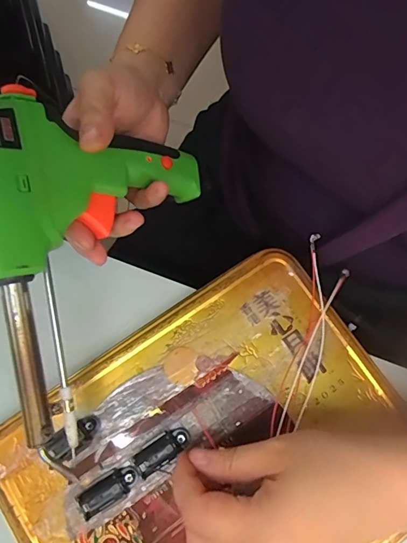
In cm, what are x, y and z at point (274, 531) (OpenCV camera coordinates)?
(3.2, 11.6, 18.8)

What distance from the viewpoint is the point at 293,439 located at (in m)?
0.221

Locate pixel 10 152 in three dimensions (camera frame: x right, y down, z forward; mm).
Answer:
(-90, -56, 198)

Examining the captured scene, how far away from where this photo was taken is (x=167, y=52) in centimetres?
29.8

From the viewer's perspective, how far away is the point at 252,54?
9.03 inches

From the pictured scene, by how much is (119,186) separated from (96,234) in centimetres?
3.1

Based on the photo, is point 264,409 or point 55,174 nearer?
point 55,174

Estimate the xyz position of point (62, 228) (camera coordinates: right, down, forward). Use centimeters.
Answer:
(-7.2, -2.2, 21.6)

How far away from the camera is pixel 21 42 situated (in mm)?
642

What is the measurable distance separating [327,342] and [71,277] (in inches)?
6.94

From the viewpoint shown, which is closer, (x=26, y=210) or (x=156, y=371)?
(x=26, y=210)

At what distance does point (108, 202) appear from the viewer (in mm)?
242

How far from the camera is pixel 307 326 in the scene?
0.280 meters

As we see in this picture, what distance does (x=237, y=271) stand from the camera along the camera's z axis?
290mm

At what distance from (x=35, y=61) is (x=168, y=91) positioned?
52.4 centimetres

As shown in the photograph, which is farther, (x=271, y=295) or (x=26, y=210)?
(x=271, y=295)

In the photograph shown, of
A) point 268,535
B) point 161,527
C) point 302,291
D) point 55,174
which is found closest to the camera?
point 268,535

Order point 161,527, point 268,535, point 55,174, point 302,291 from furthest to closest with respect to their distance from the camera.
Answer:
1. point 302,291
2. point 161,527
3. point 55,174
4. point 268,535

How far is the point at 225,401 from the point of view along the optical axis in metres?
0.267

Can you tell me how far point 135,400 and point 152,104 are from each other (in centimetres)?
19.2

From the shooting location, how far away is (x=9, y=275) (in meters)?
0.194

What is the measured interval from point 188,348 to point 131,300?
0.173ft

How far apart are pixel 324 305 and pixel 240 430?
0.097 meters
